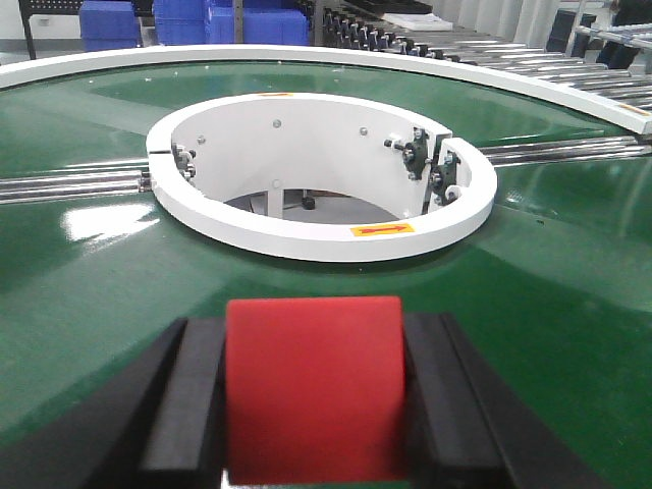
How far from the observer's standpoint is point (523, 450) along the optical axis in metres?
0.077

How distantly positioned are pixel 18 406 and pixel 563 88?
1405 millimetres

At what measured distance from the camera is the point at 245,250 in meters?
0.658

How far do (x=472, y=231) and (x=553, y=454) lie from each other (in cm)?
66.0

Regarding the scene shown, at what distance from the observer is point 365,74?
1.547 meters

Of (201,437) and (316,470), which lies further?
(316,470)

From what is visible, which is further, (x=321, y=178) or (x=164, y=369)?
(x=321, y=178)

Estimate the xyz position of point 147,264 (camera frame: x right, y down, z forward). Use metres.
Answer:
(-0.206, 0.051, 0.622)

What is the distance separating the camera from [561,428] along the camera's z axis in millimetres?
443

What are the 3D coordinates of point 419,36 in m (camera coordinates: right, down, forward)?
(0.496, -0.882, 2.386)

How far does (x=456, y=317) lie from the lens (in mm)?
564

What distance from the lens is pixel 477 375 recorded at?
9.7 cm

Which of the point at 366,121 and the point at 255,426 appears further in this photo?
the point at 366,121

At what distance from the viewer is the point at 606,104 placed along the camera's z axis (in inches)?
49.20

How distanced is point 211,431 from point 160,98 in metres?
1.245

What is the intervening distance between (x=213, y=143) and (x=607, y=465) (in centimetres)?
88.6

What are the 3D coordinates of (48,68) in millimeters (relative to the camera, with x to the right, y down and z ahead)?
(-682, -396, 1301)

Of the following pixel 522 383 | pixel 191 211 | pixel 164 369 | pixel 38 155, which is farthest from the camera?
pixel 38 155

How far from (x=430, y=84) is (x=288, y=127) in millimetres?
534

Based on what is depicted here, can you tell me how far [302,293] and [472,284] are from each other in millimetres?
211

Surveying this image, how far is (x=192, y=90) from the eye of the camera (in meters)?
1.311

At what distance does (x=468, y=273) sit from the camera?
0.640 m

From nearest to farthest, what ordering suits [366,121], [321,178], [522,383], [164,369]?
[164,369]
[522,383]
[366,121]
[321,178]
